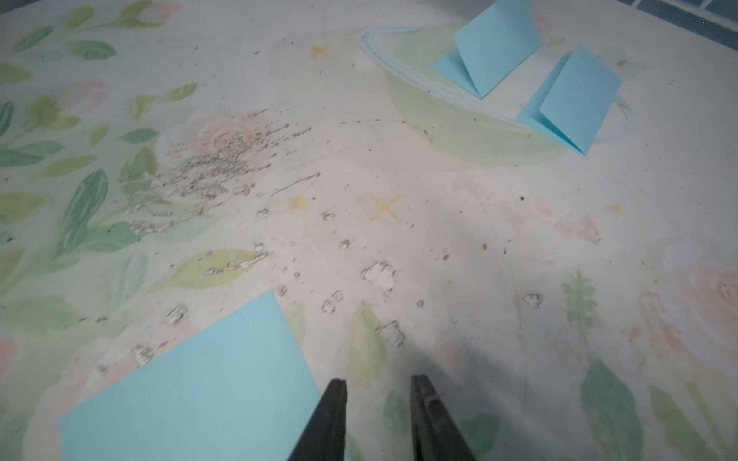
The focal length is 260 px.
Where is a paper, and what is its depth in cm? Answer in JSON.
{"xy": [496, 42], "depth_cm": 24.8}
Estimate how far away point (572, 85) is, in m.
0.239
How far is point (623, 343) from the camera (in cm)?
16.0
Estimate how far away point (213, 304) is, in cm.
16.2
